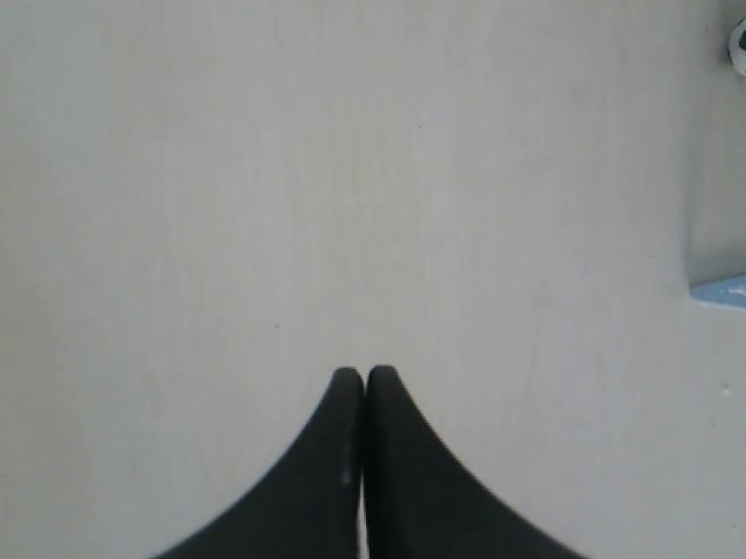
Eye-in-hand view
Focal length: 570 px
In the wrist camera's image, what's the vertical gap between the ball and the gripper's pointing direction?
68 mm up.

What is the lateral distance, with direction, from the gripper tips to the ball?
199 mm right.

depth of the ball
307 mm.

